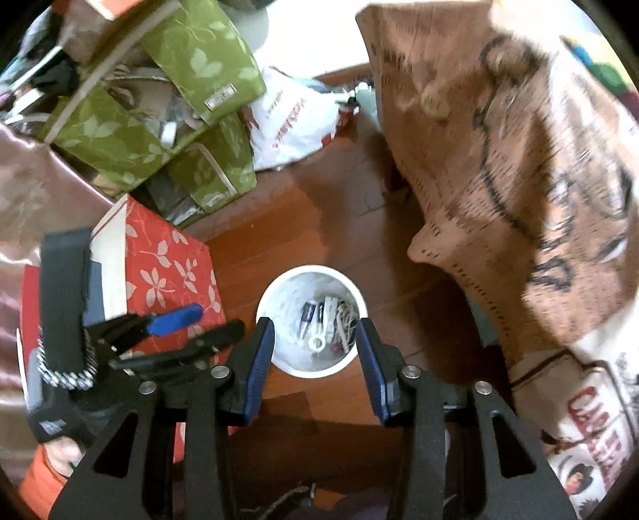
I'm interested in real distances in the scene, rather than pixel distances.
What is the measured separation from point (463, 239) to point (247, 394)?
0.212 metres

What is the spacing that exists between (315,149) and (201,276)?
1.638 feet

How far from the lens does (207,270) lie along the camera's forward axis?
63.5 cm

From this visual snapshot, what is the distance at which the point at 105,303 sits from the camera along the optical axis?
0.331m

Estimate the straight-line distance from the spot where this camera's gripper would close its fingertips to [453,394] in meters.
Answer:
0.080

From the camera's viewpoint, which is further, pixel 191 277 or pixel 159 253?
pixel 191 277

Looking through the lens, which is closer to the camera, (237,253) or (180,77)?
(180,77)

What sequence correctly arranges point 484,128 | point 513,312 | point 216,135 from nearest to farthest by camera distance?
point 484,128
point 513,312
point 216,135

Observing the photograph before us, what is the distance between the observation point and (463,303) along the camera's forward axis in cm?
48.9

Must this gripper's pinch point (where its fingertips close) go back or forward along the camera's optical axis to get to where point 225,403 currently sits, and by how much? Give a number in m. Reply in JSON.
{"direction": "back", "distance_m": 0.065}

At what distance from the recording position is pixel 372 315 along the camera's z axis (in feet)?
1.771

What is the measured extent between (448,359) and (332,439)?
12.87 inches

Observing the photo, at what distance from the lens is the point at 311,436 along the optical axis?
48.8cm

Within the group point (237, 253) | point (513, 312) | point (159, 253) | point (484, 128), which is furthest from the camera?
point (237, 253)

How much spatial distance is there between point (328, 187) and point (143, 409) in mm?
676

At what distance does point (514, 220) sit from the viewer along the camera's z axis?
0.146 m

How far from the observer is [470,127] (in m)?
0.167

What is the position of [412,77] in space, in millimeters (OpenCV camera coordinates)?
(124, -230, 220)

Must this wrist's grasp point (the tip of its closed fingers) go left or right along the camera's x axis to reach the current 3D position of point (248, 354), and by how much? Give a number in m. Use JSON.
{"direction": "left", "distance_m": 0.025}

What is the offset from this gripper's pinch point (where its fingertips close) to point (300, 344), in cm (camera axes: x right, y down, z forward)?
(-2.6, 14.6, 41.5)

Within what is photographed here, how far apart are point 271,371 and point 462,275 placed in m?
0.489

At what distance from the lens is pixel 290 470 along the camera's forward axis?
0.469m

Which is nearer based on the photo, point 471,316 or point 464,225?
point 464,225

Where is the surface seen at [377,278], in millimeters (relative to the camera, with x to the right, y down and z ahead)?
(152, 33, 562)

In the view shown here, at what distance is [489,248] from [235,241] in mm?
641

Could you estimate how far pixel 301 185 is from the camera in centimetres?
69.2

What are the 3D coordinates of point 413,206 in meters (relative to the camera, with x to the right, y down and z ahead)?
(0.263, -0.151, 0.589)
